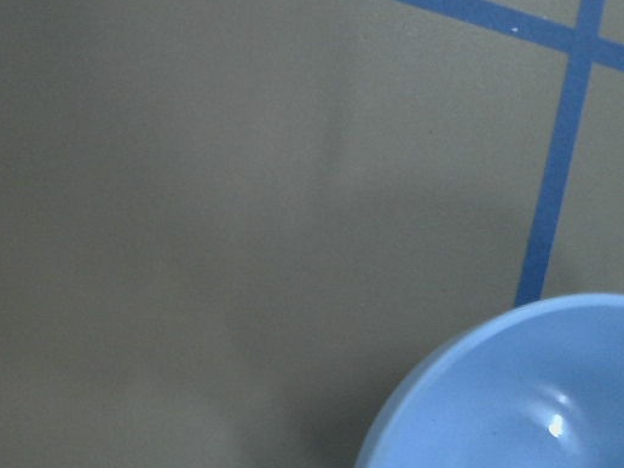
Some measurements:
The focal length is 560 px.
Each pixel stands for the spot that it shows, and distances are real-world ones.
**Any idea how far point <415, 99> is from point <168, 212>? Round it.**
10 centimeters

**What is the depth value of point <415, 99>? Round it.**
20 centimeters

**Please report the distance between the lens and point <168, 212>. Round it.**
19 centimeters

